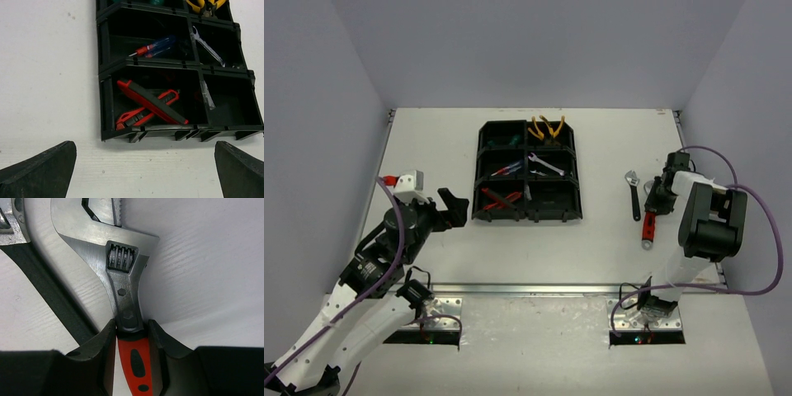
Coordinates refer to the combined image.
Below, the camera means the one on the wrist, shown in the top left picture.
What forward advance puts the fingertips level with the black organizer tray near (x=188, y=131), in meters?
0.144 m.
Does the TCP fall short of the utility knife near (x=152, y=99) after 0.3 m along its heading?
No.
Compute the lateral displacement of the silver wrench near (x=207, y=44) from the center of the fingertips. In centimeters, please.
12.2 cm to the right.
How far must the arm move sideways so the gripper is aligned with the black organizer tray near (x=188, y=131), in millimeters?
62 mm to the right.
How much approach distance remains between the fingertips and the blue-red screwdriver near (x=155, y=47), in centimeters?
32.7 cm.
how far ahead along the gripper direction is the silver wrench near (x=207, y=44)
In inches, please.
14.1 in.
